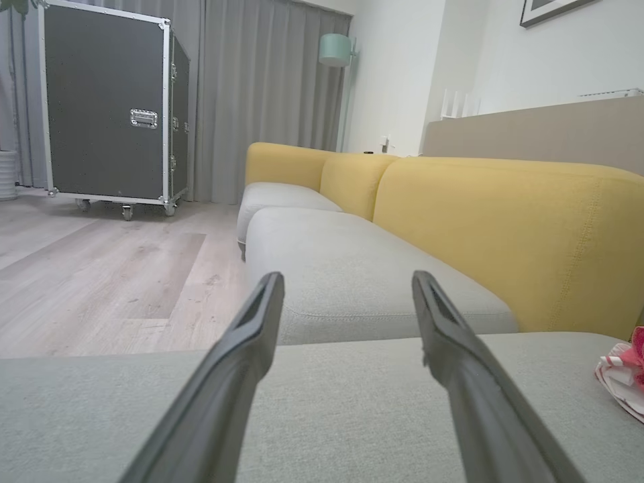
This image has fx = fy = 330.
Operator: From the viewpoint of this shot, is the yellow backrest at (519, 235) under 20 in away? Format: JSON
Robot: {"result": false}
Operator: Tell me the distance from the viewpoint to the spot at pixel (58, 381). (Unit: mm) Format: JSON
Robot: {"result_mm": 309}
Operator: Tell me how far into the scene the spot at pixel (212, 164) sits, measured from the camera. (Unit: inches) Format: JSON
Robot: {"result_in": 132.2}
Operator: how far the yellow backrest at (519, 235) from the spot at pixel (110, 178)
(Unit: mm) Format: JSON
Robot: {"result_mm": 2400}
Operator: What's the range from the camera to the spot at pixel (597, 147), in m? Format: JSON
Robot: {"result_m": 0.898}
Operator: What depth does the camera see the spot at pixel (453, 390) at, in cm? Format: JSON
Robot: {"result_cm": 7.9}
